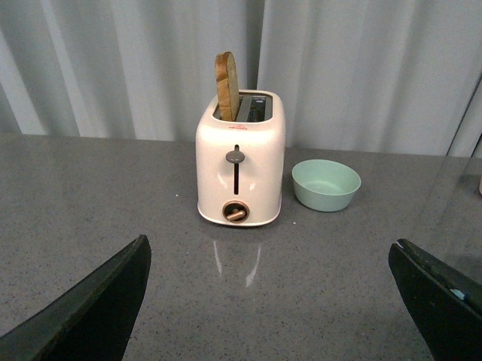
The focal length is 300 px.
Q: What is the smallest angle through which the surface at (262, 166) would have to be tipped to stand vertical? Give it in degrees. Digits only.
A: 0
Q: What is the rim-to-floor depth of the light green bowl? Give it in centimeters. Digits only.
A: 4.2
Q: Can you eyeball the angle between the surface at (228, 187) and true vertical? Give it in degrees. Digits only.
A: 0
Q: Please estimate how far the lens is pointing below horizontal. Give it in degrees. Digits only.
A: 31
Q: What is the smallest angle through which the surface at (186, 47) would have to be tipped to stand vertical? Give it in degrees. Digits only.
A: 1
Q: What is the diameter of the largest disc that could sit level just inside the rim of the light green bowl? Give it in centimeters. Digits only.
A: 11.7
